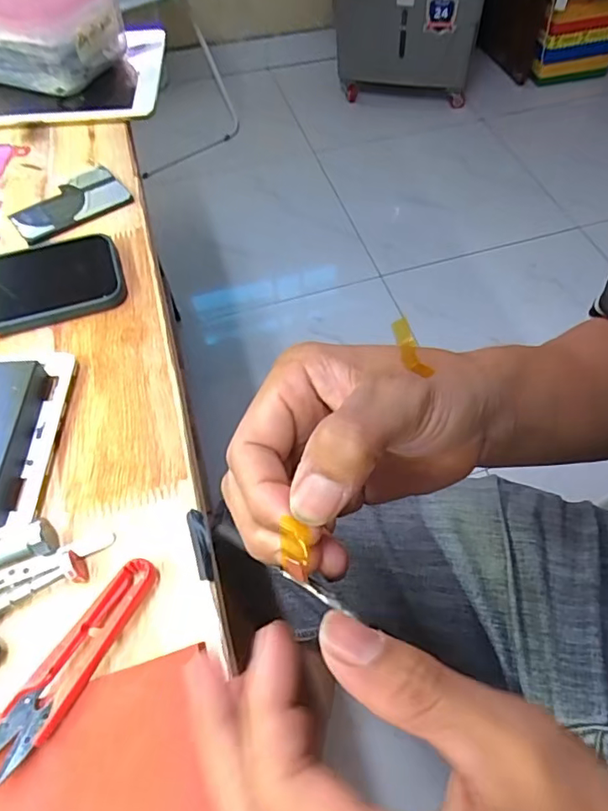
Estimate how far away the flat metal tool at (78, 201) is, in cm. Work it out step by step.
Opposite edges: (16, 229), (121, 182)
True span across the view ~ 9.4 cm
Span in the image = sqrt((121 - 16)**2 + (229 - 182)**2) = 115 px
Focal length ~ 530 px
Distance from the camera = focal length * true span / span in the image = 530 * 9.4 / 115 = 43.3 cm
